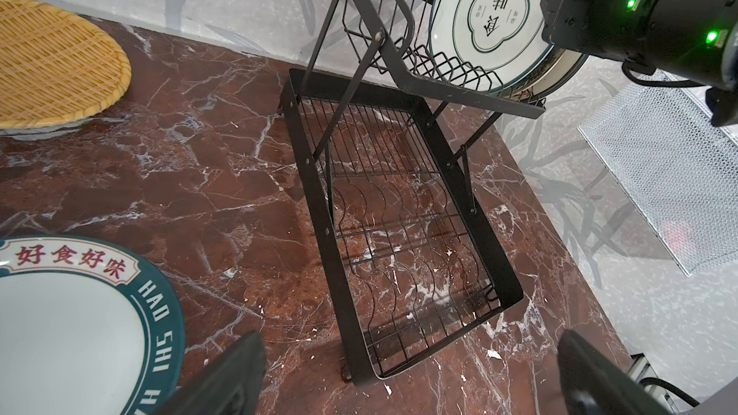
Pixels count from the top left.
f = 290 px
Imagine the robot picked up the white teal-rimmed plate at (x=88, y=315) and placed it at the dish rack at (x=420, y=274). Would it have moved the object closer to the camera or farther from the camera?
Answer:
Farther.
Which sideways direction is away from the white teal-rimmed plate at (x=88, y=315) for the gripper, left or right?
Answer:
Right.
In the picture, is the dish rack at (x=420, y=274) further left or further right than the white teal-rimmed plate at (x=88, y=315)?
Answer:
Right.
